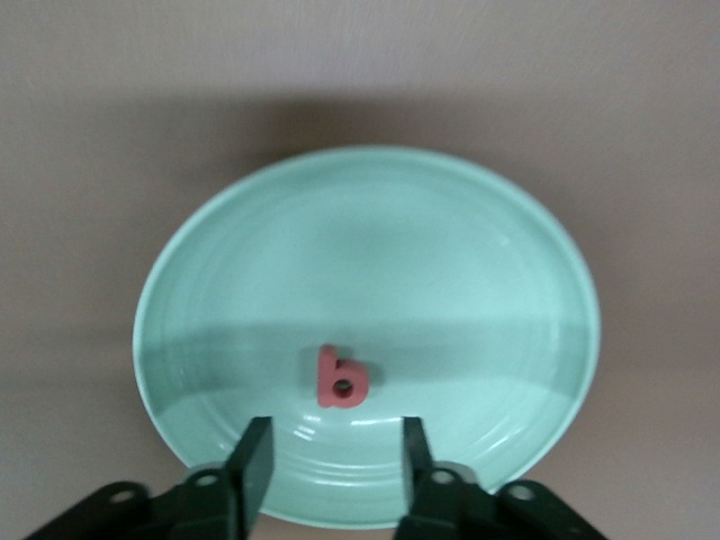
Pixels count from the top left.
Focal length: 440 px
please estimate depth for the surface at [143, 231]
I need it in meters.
The surface at [143, 231] sits about 0.183 meters away.

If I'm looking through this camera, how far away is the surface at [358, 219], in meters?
I'd estimate 0.179 meters.

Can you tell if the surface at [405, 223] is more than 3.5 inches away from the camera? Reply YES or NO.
YES

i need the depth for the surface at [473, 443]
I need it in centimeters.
Looks like 22.8 centimeters.

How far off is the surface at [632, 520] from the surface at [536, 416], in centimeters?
About 14.5 centimeters.

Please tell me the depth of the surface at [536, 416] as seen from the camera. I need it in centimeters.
Roughly 21.4 centimeters.

